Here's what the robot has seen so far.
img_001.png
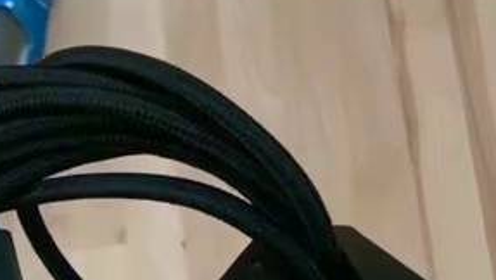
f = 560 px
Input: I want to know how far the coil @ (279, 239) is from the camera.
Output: 9.0 centimeters
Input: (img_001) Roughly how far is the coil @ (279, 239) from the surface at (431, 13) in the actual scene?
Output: 41.6 centimeters
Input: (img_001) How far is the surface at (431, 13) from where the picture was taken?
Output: 46.0 centimeters
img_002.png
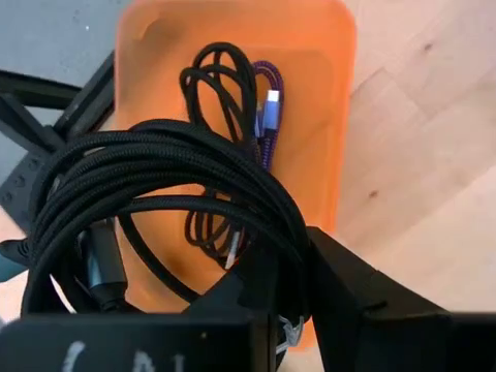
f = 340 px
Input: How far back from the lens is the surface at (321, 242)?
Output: 9.1 centimeters
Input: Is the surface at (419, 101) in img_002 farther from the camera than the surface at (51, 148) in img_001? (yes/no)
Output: yes
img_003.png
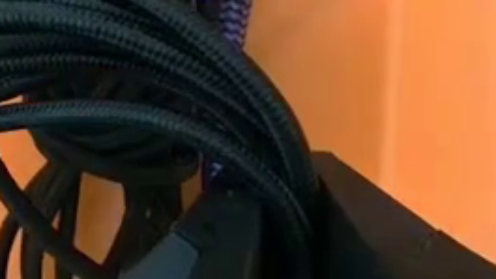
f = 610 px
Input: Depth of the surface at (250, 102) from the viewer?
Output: 9.2 centimeters
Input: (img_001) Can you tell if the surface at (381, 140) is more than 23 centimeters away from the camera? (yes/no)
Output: yes
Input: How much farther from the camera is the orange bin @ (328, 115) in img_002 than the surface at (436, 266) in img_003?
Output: 15.9 centimeters
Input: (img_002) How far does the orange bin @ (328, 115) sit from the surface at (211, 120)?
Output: 8.1 centimeters
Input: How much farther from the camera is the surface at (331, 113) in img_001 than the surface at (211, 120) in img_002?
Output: 21.9 centimeters
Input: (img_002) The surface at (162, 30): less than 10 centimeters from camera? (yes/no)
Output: no
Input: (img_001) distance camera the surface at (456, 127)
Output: 44.1 centimeters
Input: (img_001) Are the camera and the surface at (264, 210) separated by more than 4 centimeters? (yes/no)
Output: yes
